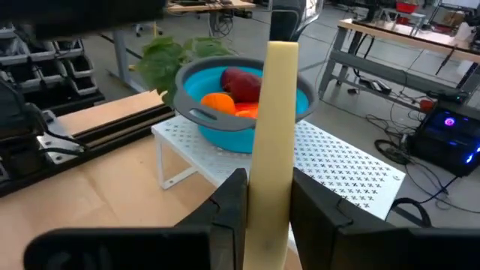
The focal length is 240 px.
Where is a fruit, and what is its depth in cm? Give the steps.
Location: (217, 100)
Endpoints: (205, 96), (235, 107)
Size in pixels = √((235 − 205)² + (107 − 96)²) = 32 px
Real size ≈ 3.8 cm
Depth = focal length × real size / size in pixels = 240 × 3.8 / 32 = 28.5 cm
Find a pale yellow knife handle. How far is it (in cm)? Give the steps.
Location: (272, 156)
Endpoints: (253, 154), (292, 157)
Size in pixels = √((292 − 253)² + (157 − 154)²) = 39 px
Real size ≈ 1.5 cm
Depth = focal length × real size / size in pixels = 240 × 1.5 / 39 = 9.2 cm
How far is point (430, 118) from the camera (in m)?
2.038
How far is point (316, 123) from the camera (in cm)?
245.6
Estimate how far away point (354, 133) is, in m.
2.372
